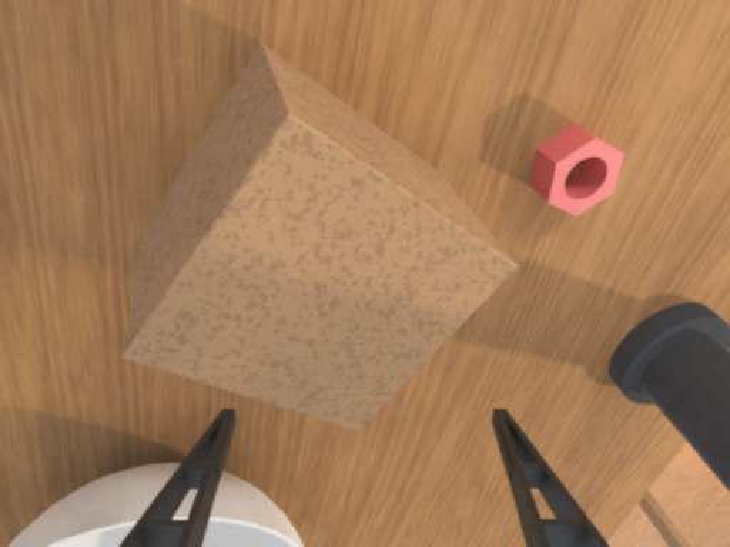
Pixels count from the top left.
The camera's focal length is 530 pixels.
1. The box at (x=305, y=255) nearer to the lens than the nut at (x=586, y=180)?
Yes.
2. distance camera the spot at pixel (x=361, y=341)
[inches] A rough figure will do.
Roughly 8 in.
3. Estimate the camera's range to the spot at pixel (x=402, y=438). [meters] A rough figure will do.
Roughly 0.40 m.
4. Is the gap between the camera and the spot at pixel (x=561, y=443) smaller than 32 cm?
No.
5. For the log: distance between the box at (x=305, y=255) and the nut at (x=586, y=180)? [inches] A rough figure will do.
Roughly 7 in.
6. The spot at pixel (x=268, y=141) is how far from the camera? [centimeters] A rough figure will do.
Roughly 15 cm.
